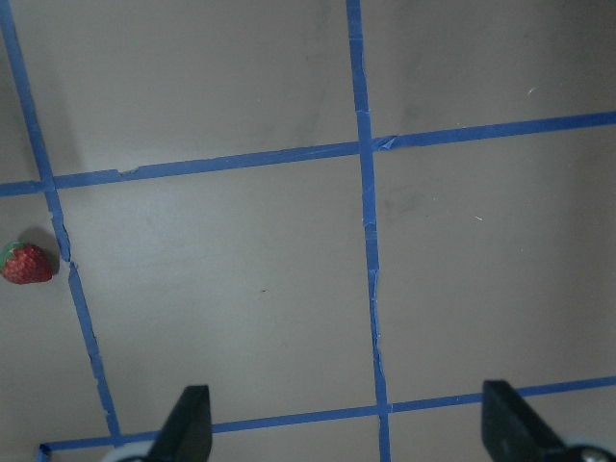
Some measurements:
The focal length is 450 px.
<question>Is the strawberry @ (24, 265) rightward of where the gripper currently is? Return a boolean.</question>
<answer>false</answer>
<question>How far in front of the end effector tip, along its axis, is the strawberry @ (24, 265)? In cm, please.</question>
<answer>approximately 16.6 cm</answer>
